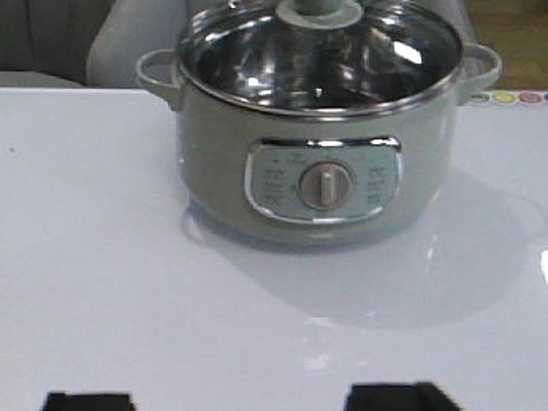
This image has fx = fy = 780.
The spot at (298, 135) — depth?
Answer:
around 57.9 cm
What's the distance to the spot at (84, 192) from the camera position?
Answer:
around 72.8 cm
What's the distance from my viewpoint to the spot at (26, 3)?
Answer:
around 152.0 cm
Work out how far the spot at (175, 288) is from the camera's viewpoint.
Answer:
around 62.5 cm
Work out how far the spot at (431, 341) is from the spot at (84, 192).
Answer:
around 34.8 cm
